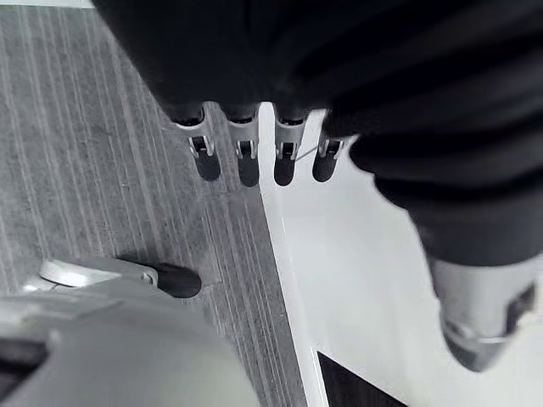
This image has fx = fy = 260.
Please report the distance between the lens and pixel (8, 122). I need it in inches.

Estimated at 20.4 in.

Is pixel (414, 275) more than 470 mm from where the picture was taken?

no

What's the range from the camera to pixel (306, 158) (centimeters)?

It's roughly 48.0 cm from the lens.

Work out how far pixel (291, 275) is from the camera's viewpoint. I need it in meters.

Somewhere near 0.643 m.

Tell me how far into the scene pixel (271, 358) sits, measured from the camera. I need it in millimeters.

About 716 mm from the camera.

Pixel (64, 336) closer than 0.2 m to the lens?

yes

